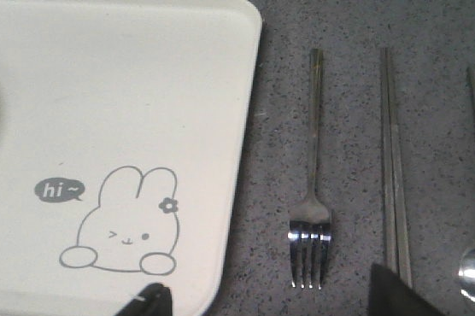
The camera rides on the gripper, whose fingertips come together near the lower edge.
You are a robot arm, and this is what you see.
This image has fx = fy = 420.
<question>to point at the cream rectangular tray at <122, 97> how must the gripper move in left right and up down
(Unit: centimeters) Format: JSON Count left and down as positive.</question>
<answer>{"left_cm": 10.6, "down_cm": -3.0}</answer>
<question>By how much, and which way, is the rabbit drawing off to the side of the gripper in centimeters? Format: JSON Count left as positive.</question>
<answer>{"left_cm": 8.4}</answer>
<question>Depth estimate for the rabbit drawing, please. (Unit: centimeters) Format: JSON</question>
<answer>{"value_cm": 25.0}</answer>
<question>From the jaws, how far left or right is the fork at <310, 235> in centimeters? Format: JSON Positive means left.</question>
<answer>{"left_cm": -2.3}</answer>
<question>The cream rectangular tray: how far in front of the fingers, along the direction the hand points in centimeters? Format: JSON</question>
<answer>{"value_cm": 20.9}</answer>
